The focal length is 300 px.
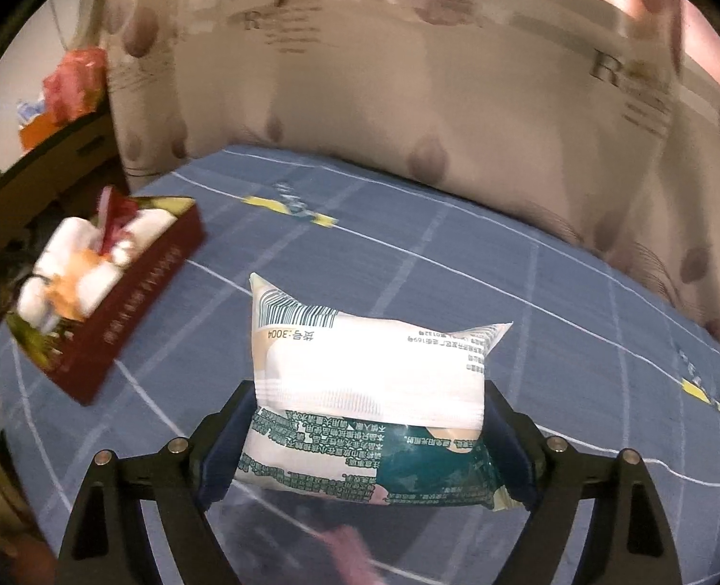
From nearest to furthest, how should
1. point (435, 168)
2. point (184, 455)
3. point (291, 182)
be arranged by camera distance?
point (184, 455)
point (435, 168)
point (291, 182)

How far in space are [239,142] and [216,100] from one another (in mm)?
115

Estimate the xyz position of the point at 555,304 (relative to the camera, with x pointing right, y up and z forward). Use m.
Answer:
(0.200, -0.011, 0.253)

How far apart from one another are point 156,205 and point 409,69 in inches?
13.79

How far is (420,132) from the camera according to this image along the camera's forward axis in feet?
1.09

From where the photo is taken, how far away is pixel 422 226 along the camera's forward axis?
1.077ft

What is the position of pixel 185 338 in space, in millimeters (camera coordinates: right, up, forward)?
(-139, -35, 204)

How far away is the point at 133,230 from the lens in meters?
0.24

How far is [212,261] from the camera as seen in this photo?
0.888 feet

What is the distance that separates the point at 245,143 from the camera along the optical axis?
0.52 m

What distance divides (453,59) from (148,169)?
711 mm

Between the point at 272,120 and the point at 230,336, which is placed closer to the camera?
the point at 230,336

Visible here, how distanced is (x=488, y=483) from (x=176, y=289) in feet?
0.92

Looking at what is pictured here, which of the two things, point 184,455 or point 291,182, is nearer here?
point 184,455

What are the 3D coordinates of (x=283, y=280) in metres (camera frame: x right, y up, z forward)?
(-0.068, 0.011, 0.256)

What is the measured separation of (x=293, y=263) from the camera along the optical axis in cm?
27.2

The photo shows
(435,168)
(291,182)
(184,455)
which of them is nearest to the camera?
(184,455)

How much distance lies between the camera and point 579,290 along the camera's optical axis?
0.27 m

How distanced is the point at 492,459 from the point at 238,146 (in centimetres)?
63.6

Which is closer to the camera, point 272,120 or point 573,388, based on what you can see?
point 573,388

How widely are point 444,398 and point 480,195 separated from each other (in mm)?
342

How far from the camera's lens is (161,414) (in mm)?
155

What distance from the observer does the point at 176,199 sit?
0.925 feet
